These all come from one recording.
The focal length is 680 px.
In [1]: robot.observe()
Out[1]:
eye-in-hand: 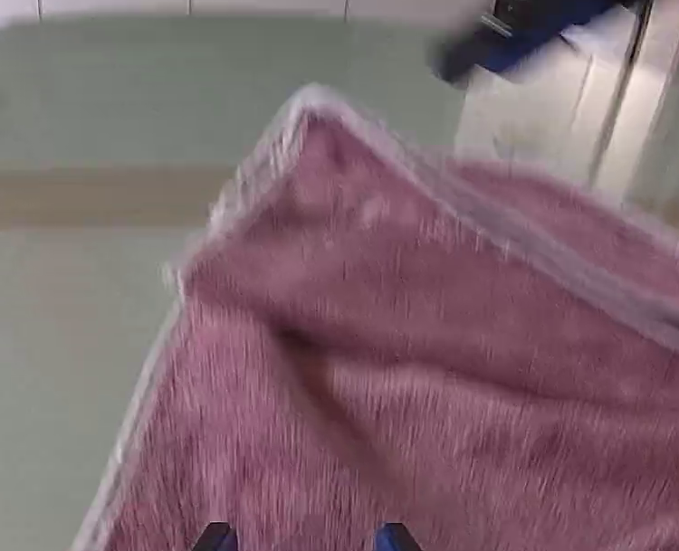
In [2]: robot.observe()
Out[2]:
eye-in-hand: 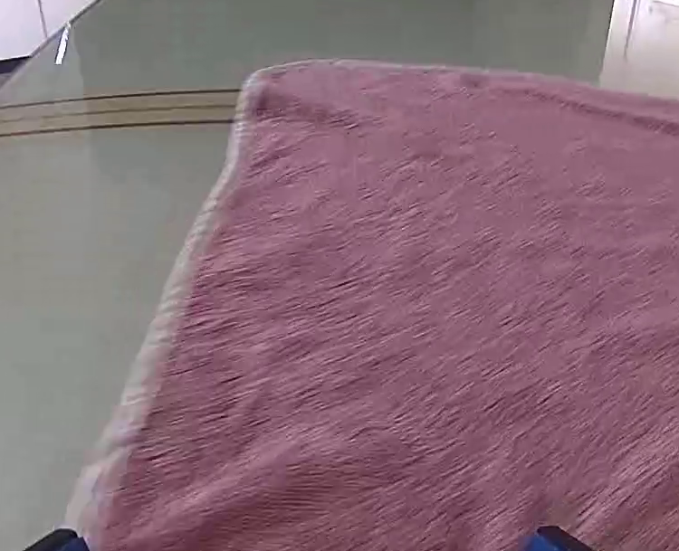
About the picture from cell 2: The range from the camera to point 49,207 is 28 cm.
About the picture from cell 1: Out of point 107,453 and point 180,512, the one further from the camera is point 107,453.
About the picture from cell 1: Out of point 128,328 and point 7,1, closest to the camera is point 128,328.
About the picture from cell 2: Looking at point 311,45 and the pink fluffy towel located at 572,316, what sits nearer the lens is the pink fluffy towel located at 572,316.
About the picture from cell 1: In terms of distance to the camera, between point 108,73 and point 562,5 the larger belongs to point 108,73.
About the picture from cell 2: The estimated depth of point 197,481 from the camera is 17 cm.
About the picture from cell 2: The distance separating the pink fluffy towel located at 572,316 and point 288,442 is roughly 11 cm.
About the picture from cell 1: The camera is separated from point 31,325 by 23 cm.
